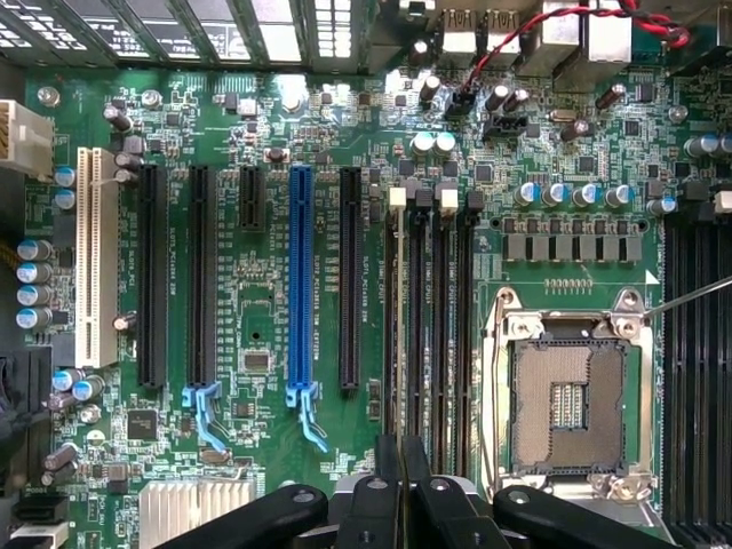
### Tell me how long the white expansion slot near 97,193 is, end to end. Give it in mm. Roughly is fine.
It measures roughly 85 mm.

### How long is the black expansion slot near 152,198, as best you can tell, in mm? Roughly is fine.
around 91 mm

